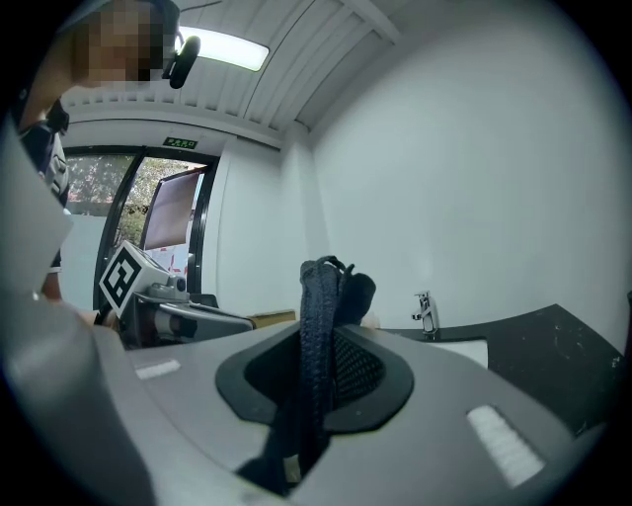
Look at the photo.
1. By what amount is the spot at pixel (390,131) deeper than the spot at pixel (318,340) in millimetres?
588mm.
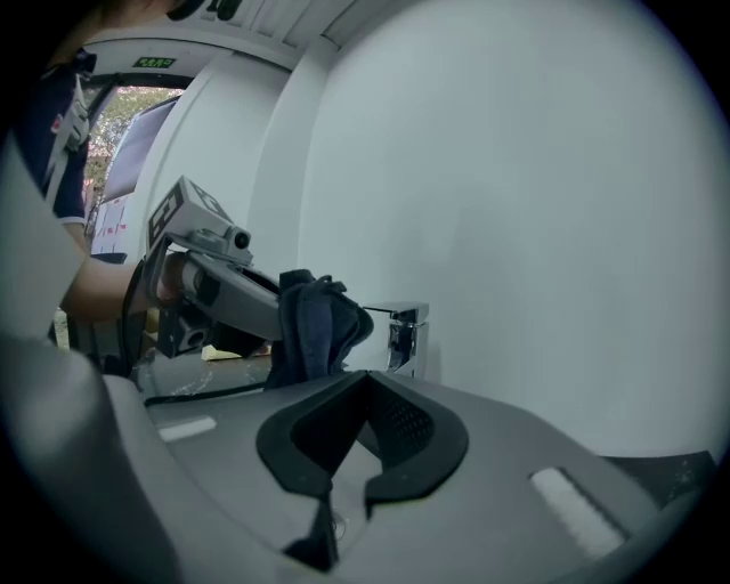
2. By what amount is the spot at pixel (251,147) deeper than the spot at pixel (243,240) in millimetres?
536mm.
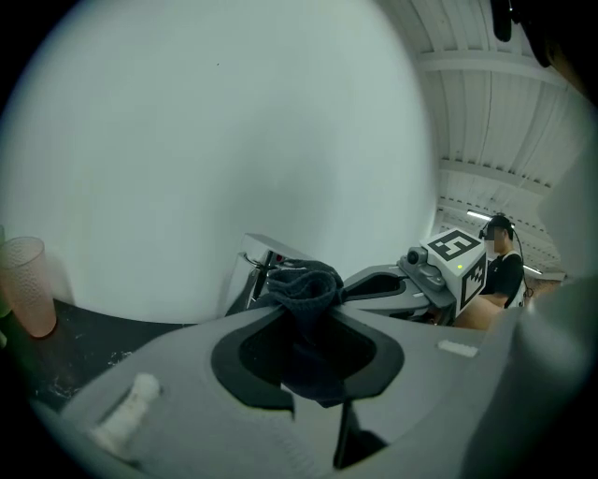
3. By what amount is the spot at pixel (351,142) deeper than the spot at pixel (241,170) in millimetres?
112mm.
